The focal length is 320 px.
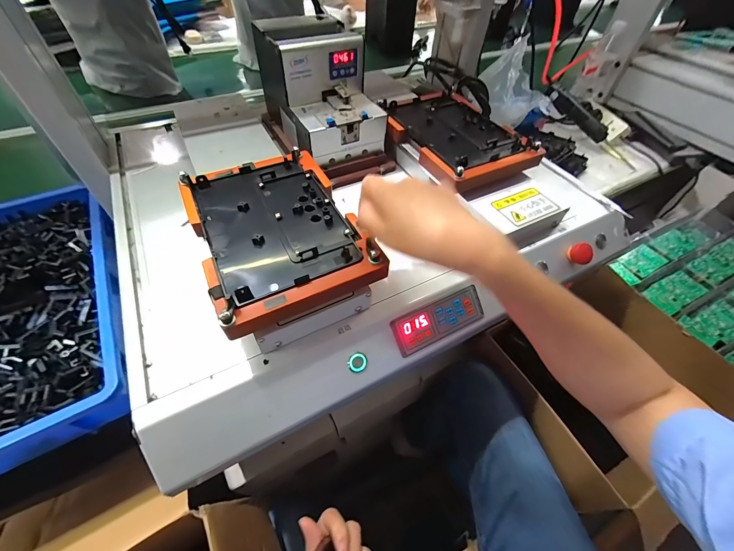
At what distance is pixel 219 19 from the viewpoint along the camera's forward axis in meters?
1.380

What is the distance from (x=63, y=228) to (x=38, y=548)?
0.448 m

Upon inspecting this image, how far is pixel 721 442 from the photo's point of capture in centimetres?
22.6

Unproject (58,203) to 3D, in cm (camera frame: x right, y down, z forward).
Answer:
(-53.6, -12.5, 55.2)

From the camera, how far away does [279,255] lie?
0.313 m

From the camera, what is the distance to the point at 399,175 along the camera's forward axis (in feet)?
1.648

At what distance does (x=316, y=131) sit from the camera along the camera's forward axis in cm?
42.1

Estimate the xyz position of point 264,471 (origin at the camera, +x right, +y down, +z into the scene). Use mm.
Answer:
(-180, 345, 560)

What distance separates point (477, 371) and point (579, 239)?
279mm

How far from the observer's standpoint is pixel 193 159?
454mm

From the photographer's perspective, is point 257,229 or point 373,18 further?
point 373,18

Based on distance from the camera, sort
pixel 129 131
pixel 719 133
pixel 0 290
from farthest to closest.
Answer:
pixel 719 133, pixel 129 131, pixel 0 290

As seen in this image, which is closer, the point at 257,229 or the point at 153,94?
the point at 257,229

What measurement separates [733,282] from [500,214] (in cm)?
64.4

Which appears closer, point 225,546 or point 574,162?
point 225,546

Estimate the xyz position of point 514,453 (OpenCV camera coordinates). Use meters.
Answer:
(0.236, 0.285, 0.508)

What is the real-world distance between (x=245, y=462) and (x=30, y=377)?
33.1cm

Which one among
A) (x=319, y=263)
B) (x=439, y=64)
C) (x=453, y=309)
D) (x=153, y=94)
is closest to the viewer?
(x=319, y=263)

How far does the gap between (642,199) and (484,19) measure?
2.033ft

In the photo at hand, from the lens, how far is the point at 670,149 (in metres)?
0.797

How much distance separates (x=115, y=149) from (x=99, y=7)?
642 millimetres

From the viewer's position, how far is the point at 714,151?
2.503 feet

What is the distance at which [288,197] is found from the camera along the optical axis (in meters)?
0.363
